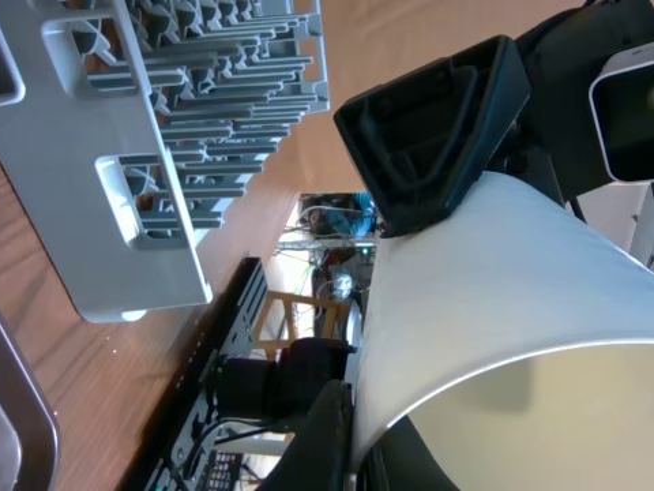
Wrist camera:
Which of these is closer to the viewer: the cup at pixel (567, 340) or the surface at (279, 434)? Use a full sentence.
Comparing the cup at pixel (567, 340) with the surface at (279, 434), the nearer to the camera is the cup at pixel (567, 340).
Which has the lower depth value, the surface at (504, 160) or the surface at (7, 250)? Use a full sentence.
Out of the surface at (504, 160) and the surface at (7, 250), closest to the camera is the surface at (504, 160).
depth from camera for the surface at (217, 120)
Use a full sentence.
Seen from the camera, the surface at (217, 120) lies at a depth of 42.9 cm.
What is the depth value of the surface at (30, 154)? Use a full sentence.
Measured from the camera, the surface at (30, 154) is 26.3 cm away.
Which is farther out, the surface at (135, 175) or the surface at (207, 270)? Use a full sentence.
Given the surface at (135, 175) and the surface at (207, 270), the farther one from the lens is the surface at (207, 270).
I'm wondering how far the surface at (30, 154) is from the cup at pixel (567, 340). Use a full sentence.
Measured point to point, the cup at pixel (567, 340) and the surface at (30, 154) are 29.7 cm apart.
